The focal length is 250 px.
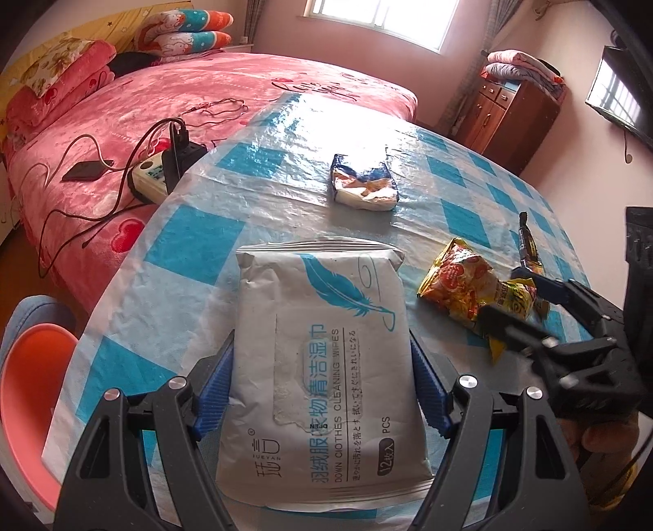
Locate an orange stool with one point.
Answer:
[29, 387]

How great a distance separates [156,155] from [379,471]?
456mm

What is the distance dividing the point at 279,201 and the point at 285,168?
5.0 cm

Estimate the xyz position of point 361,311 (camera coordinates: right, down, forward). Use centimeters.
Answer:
(1.7, 1.9, 10.6)

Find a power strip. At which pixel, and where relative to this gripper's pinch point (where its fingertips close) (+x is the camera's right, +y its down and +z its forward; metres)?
(150,175), offset (-0.247, -0.167, 0.150)

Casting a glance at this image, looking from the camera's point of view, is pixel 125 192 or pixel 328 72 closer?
pixel 125 192

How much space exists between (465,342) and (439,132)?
101.66 inches

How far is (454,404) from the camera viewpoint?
0.064 meters

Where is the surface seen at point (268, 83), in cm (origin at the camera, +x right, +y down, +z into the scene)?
(-18.7, -63.0, 67.9)

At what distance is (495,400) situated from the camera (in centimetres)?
6.1

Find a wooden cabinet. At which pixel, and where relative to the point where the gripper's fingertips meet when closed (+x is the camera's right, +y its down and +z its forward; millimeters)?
(509, 110), offset (1073, -934, 782)

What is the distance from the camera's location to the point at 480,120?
133.2 centimetres

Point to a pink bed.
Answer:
[122, 106]

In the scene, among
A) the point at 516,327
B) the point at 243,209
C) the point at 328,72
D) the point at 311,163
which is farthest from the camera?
the point at 328,72

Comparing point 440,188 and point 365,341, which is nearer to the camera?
point 365,341

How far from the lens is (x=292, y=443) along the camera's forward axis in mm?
74

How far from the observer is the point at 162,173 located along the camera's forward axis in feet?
0.945

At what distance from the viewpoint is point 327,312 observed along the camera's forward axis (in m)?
0.107

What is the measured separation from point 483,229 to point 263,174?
23.8 cm

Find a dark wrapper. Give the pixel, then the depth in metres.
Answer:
[528, 244], 0.222 metres

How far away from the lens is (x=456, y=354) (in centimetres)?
14.1

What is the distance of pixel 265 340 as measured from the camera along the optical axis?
0.098m
